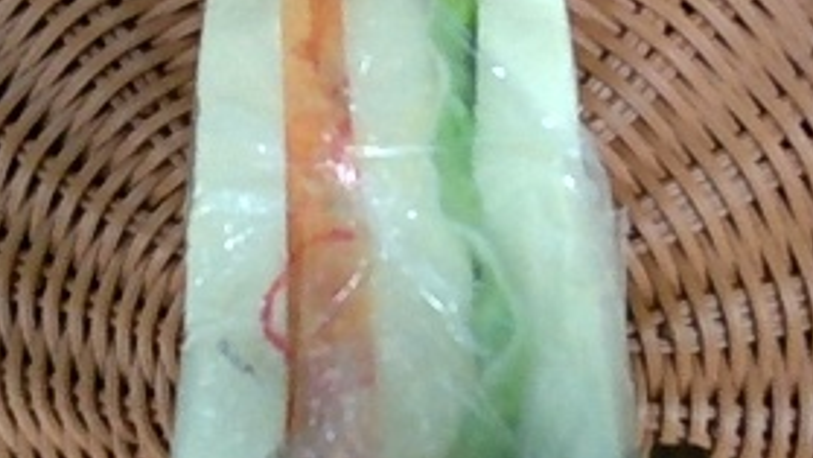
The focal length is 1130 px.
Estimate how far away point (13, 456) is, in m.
0.221
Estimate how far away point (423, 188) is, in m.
0.133
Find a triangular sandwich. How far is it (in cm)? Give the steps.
Pixel: (389, 351)
Edge pixels: (185, 294), (625, 294)
Apparent size = 625 - 185 = 440 px
True size: about 5.2 cm
Depth = focal length * true size / apparent size = 1130 * 5.2 / 440 = 13.4 cm
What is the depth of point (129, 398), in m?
0.215
